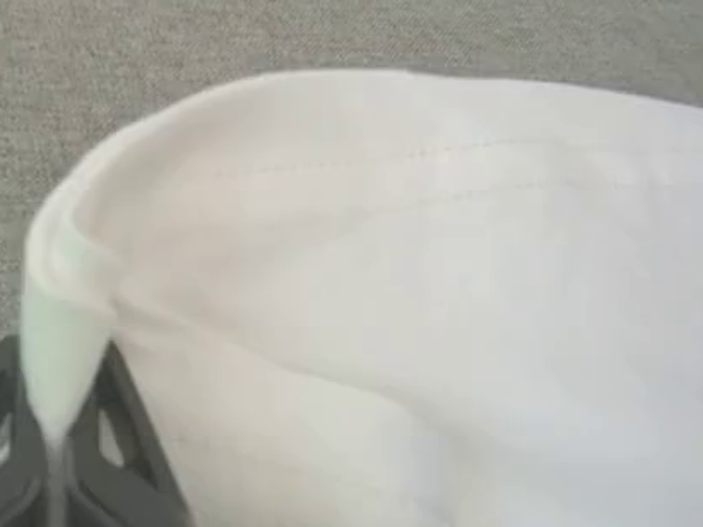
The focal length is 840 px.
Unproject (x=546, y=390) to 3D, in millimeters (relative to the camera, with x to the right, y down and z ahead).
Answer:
(29, 20, 149)

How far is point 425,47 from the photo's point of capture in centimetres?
21.1

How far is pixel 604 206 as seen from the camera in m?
0.19

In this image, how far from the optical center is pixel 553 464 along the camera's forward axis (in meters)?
0.14

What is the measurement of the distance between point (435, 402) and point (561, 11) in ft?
0.49

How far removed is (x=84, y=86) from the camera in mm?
155

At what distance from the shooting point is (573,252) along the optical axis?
0.570 feet

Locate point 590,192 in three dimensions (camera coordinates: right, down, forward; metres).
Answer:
(0.045, -0.014, 0.187)

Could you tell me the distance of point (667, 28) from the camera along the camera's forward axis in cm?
26.5

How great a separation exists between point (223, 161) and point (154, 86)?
3.1 cm

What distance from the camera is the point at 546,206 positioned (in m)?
0.18

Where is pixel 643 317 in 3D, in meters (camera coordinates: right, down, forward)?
(0.049, 0.009, 0.170)

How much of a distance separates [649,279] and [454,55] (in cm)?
7.0

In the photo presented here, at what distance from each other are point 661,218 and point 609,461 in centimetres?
6.5

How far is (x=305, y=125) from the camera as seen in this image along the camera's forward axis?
0.16 meters

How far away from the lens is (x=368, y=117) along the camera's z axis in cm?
16.7

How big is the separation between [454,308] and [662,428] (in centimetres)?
3.6

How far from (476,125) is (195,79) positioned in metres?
0.06
